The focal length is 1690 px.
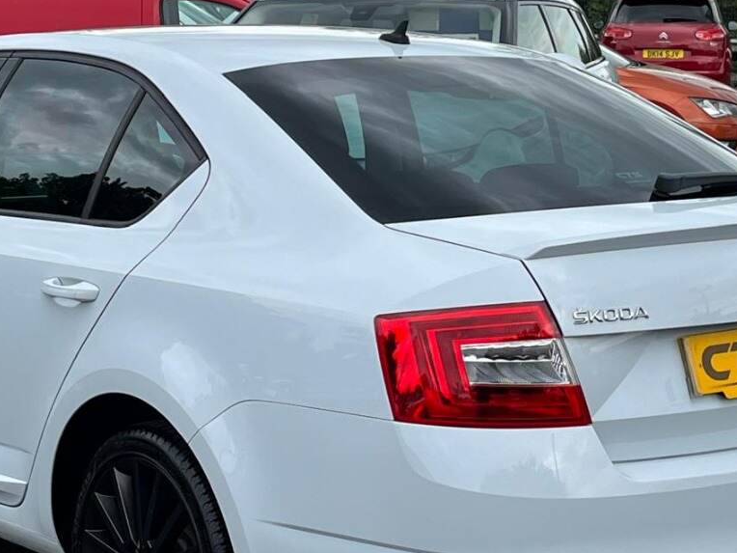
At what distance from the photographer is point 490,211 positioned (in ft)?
11.7

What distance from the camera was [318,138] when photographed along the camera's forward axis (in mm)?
3727

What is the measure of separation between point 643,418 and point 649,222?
0.45m

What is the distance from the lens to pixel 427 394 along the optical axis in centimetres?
314

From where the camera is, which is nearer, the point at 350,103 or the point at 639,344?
the point at 639,344

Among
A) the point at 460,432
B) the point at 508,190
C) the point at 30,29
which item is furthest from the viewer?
the point at 30,29

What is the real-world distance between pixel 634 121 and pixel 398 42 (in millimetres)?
639

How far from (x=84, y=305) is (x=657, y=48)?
63.5ft

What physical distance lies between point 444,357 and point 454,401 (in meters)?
0.08

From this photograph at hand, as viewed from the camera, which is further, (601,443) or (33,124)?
(33,124)

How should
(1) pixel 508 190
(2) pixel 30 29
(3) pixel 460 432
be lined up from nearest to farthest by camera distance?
(3) pixel 460 432 < (1) pixel 508 190 < (2) pixel 30 29

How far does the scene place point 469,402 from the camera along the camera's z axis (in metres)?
3.13

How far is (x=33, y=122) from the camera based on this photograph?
14.1ft

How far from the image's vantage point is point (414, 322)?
3.18 meters

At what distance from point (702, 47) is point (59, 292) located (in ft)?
63.4

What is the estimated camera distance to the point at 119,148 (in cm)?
404

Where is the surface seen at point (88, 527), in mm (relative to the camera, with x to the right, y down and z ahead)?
(-643, 576, 3877)

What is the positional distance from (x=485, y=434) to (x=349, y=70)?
128 cm

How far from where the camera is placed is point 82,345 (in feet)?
12.5

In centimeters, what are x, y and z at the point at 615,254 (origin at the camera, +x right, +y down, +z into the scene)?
(48, -4, 327)

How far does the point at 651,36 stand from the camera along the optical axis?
886 inches

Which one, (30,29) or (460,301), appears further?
(30,29)

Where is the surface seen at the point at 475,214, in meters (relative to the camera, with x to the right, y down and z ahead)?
(0.22, -0.13, 3.54)
